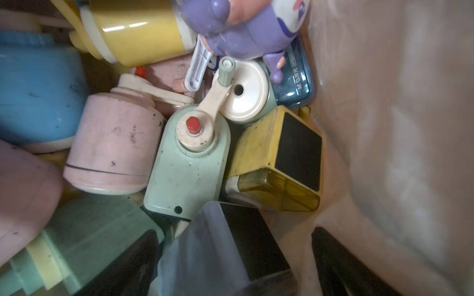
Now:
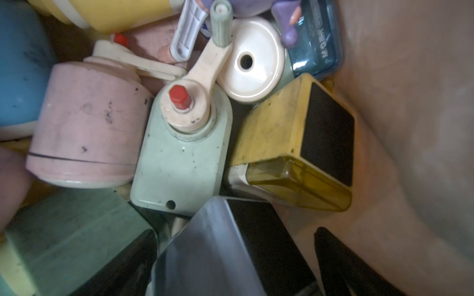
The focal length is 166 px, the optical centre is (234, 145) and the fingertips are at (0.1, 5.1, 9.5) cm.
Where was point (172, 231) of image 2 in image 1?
[176, 232]
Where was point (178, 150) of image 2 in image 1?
[186, 165]
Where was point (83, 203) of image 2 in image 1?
[102, 207]
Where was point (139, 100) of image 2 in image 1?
[155, 123]
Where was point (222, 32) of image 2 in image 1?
[227, 77]
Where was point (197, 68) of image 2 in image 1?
[205, 102]
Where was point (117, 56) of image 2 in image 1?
[139, 87]
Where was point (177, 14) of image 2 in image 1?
[188, 54]
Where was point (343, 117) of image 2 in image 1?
[312, 138]
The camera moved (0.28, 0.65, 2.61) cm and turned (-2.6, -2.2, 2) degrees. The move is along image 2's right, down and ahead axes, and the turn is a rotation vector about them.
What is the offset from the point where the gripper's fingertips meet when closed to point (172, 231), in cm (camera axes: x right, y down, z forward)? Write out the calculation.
Match in image 1: (176, 232)
Lens distortion: small
Without the rotation = (176, 232) rotated by (2.6, 2.2, -2) degrees = (187, 223)
Parallax in x = 187 - 172 = 15 px
Pixels from centre = 187 - 234 = -47 px
Depth = (focal length * move right - pixels from centre * move ahead) / parallax = (166 * 0.28 - (-47) * 2.61) / 15 = (46.48 - (-122.67)) / 15 = 169.15 / 15 = 11.3 cm
Right of the camera: about -4.2 cm
Down from the camera: about 5.5 cm
Offset = (right, down, depth) - fingertips = (-4.2, 5.5, 11.3) - (0.1, 5.1, 9.5) = (-4.3, 0.4, 1.8) cm
Between the fingers? maybe
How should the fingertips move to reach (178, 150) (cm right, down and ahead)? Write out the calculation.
Match in image 1: (186, 165)
Lens distortion: small, but non-square pixels can throw off triangulation
Estimated depth: about 10.2 cm
Right of the camera = (x - centre x) * depth / focal length = (178 - 234) * 10.2 / 166 = -3.4 cm
Down from the camera = (y - centre y) * depth / focal length = (150 - 145) * 10.2 / 166 = 0.3 cm
Offset = (right, down, depth) - fingertips = (-3.4, 0.3, 10.2) - (0.1, 5.1, 9.5) = (-3.5, -4.8, 0.7) cm
Between the fingers? no
